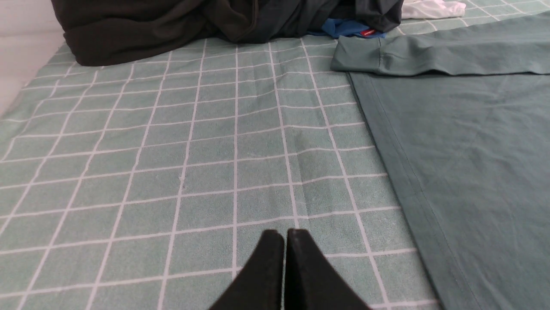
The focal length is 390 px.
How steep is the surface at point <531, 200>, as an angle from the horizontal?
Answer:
Approximately 1 deg.
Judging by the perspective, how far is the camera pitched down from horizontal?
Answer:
Approximately 38 deg.
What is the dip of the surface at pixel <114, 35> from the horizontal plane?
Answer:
Approximately 79 deg.
